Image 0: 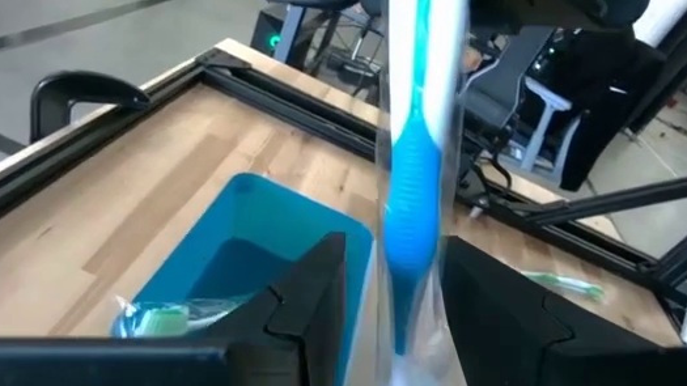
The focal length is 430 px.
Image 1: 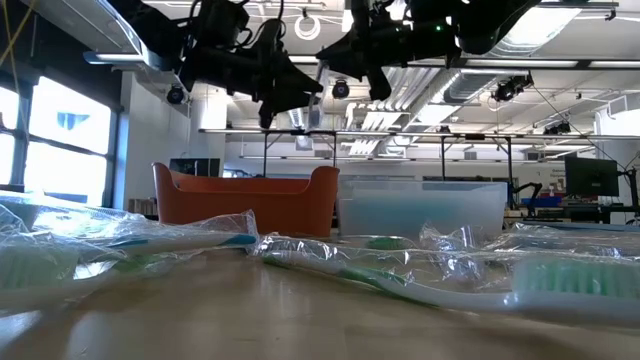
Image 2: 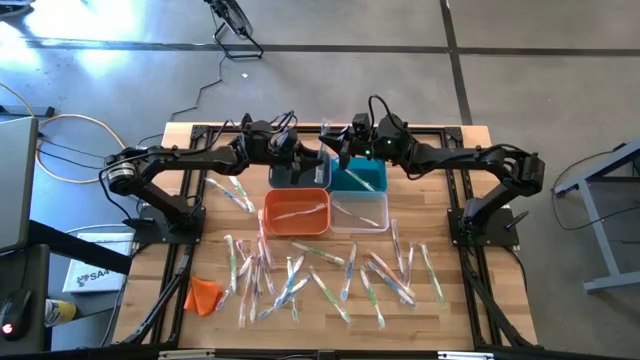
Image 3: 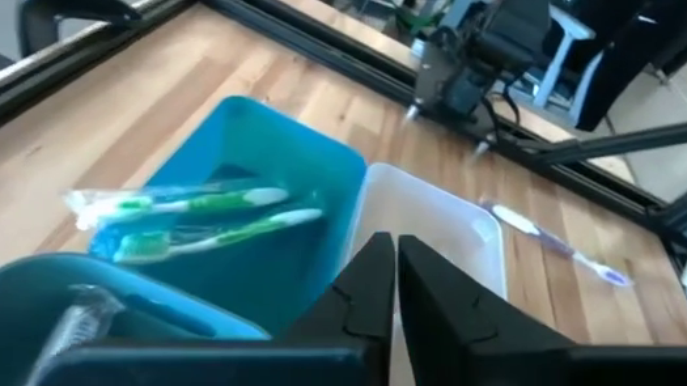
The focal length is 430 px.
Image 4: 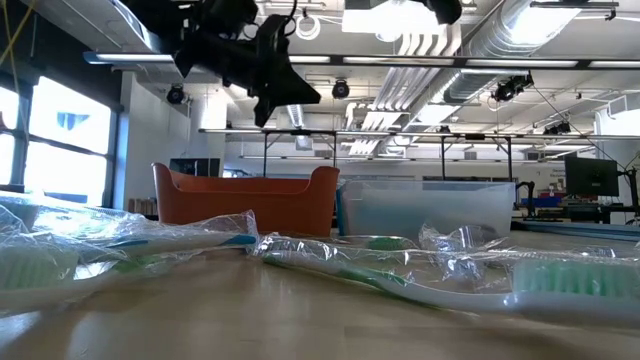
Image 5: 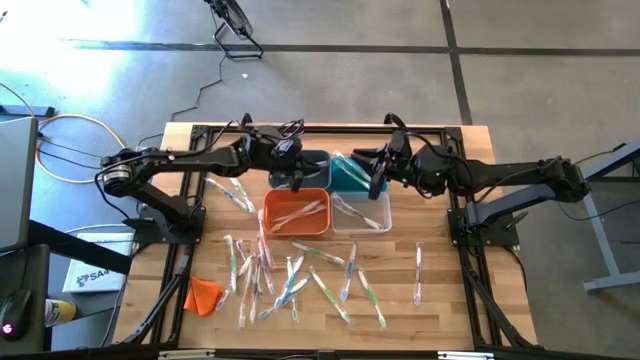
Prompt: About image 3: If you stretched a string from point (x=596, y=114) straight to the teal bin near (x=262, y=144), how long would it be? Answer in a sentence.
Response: It comes to 2.013 m.

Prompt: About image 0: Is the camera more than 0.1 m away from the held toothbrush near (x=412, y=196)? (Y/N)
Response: N

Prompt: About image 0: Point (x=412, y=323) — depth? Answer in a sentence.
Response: The camera is 0.098 m from point (x=412, y=323).

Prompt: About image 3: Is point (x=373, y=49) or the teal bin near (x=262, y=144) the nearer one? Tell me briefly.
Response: Closer: the teal bin near (x=262, y=144)

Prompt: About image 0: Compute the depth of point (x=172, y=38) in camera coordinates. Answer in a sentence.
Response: I'd estimate 2.658 m.

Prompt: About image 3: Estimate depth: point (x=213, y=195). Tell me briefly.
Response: Estimated at 0.290 m.

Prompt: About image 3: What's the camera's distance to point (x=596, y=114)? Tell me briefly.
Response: Maybe 1.916 m.

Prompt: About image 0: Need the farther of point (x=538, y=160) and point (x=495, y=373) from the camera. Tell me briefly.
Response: Point (x=538, y=160).

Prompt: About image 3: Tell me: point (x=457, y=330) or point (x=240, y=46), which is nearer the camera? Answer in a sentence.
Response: It's point (x=457, y=330).

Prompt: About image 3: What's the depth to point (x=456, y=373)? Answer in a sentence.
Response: The camera is 0.063 m from point (x=456, y=373).

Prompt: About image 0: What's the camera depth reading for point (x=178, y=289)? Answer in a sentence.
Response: Its depth is about 0.307 m.

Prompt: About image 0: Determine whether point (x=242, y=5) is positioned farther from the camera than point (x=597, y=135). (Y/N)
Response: Y

